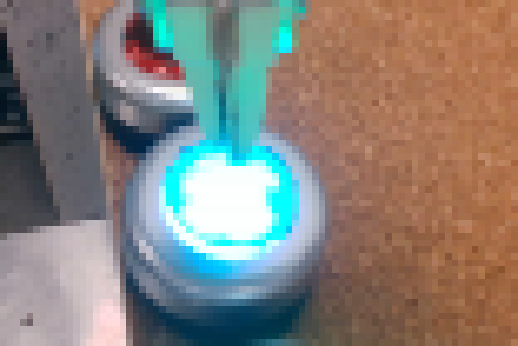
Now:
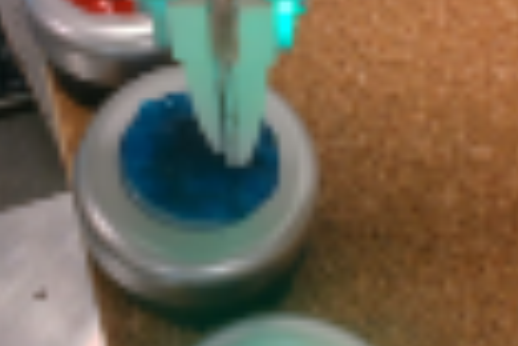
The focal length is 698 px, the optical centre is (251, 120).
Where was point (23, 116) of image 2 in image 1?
[17, 144]
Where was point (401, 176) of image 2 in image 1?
[395, 238]
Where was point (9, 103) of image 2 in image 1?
[5, 130]
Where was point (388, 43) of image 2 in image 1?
[392, 122]
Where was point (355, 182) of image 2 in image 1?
[355, 240]
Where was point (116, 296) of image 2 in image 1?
[145, 316]
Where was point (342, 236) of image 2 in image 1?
[341, 284]
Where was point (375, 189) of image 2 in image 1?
[372, 247]
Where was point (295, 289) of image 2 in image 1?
[298, 326]
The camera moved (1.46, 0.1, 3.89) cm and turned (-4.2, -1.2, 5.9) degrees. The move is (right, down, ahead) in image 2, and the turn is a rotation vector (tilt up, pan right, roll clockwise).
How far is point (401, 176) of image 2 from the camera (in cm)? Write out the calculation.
Same point in image 1: (395, 238)
Lens distortion: small
With the camera's turn undone = (395, 238) rotated by (4.2, 1.2, -5.9) degrees = (418, 170)
Disparity in x = 418 − 401 = 17 px
Pixels from centre = 418 − 251 = 167 px
Depth = (focal length × move right − pixels from centre × move ahead) / disparity = (698 × 1.46 − 167 × 3.89) / 17 = (1019.08 − 649.63) / 17 = 369.45 / 17 = 21.7 cm
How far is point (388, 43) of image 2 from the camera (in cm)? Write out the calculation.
Same point in image 1: (392, 122)
Lens distortion: small
With the camera's turn undone = (392, 122) rotated by (4.2, 1.2, -5.9) degrees = (405, 55)
Disparity in x = 405 − 388 = 17 px
Pixels from centre = 405 − 251 = 154 px
Depth = (focal length × move right − pixels from centre × move ahead) / disparity = (698 × 1.46 − 154 × 3.89) / 17 = (1019.08 − 599.06) / 17 = 420.02 / 17 = 24.7 cm
